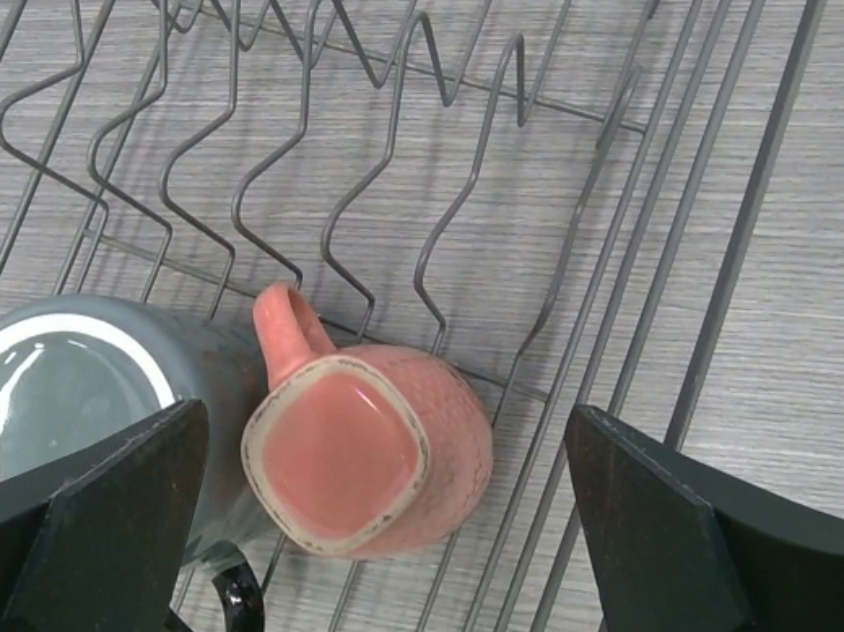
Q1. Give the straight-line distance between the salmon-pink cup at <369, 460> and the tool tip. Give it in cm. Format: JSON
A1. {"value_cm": 0.9}

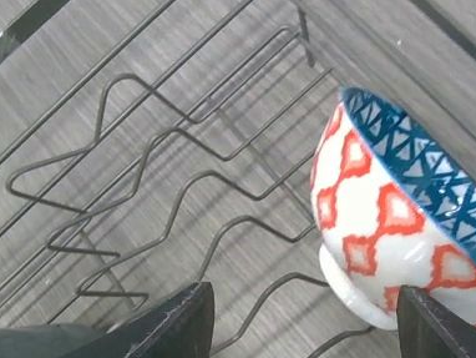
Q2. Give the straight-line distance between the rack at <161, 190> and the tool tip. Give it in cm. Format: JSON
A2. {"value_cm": 18.6}

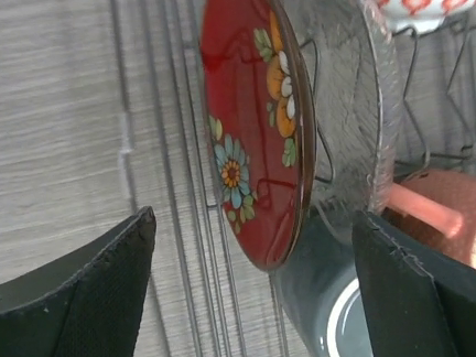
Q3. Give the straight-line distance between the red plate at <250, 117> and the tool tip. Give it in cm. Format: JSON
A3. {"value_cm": 9.8}

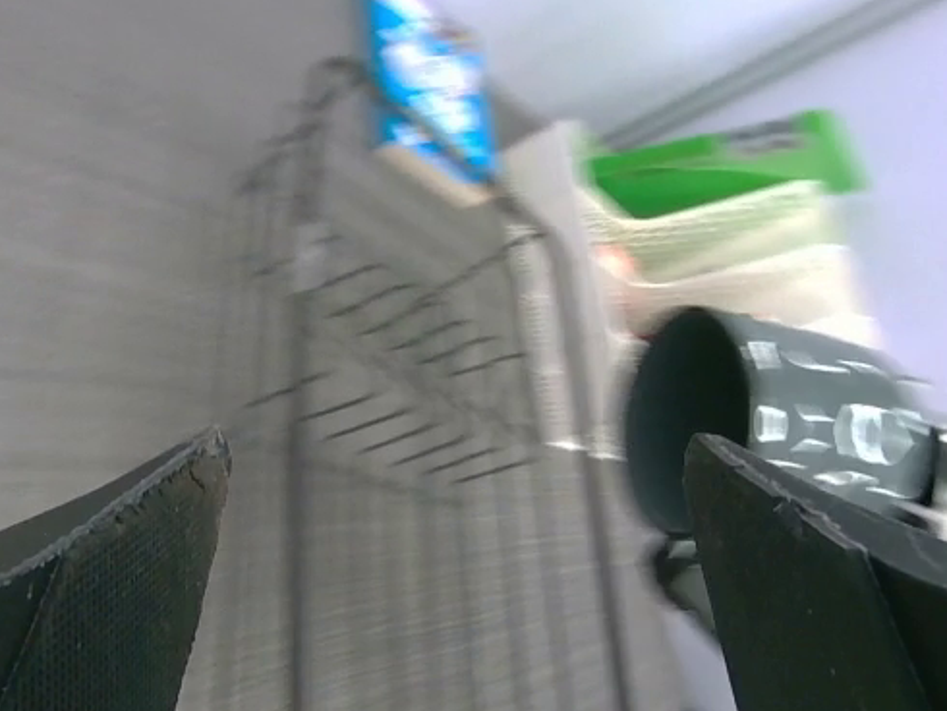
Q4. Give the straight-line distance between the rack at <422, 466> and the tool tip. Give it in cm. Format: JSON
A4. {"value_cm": 38.4}

